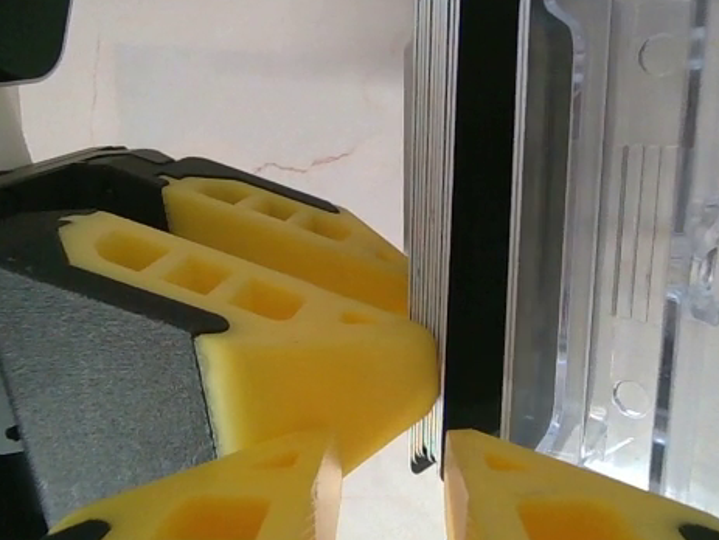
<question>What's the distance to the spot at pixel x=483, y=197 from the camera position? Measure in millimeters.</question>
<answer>That's 102 mm.</answer>
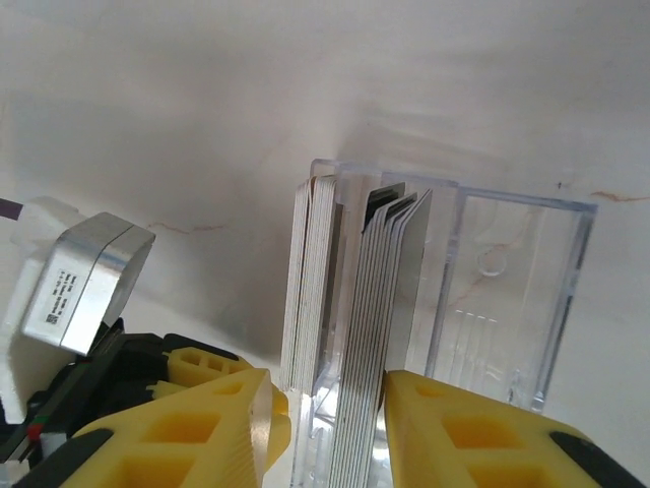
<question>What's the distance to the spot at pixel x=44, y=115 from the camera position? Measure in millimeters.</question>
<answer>That's 321 mm.</answer>
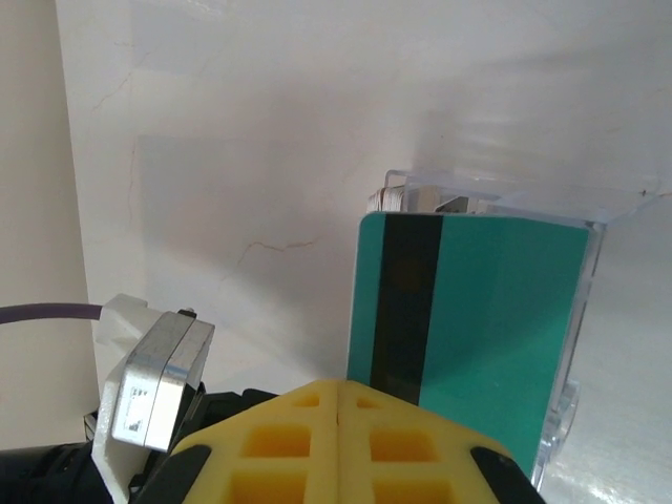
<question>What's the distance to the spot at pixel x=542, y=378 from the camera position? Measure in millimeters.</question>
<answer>That's 90 mm.</answer>
